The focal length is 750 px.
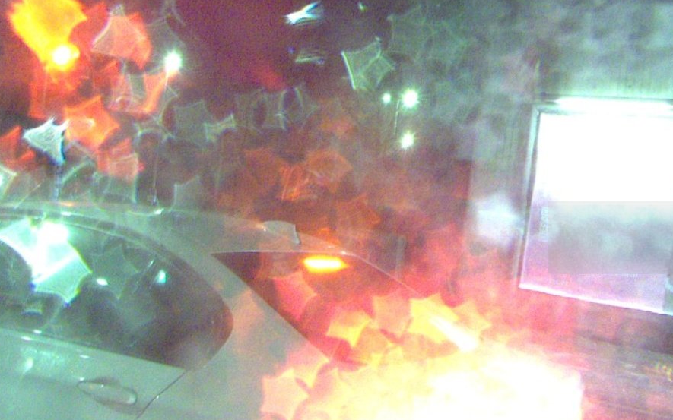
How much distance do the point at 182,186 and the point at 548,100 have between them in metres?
61.1

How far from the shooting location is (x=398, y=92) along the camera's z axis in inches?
1475

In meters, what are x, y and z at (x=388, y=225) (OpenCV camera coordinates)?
(1.03, 0.31, 15.06)

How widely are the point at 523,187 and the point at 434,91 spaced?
2618cm

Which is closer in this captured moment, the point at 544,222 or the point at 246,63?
the point at 544,222

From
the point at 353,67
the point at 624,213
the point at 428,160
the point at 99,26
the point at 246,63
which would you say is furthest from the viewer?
the point at 99,26

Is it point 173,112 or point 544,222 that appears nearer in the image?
point 544,222

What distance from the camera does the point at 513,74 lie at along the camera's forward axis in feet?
36.9

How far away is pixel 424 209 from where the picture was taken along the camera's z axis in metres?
15.6

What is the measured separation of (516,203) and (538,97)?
156 cm

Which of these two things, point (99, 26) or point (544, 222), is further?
point (99, 26)

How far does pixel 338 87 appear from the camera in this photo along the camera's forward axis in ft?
121

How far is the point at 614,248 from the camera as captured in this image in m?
10.4

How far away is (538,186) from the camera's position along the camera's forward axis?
10864 mm

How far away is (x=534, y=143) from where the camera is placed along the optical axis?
35.8 ft

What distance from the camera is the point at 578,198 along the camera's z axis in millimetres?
10647

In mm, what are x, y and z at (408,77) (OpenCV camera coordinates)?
(3420, -6132, 36074)

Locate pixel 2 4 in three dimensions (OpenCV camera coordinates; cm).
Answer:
(-3082, -1820, 6813)

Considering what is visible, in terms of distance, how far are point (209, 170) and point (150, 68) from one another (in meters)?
11.4

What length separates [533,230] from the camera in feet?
35.7

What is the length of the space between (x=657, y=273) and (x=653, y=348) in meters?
0.96

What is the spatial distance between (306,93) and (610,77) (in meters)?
21.0

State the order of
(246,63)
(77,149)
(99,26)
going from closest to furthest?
(77,149)
(246,63)
(99,26)
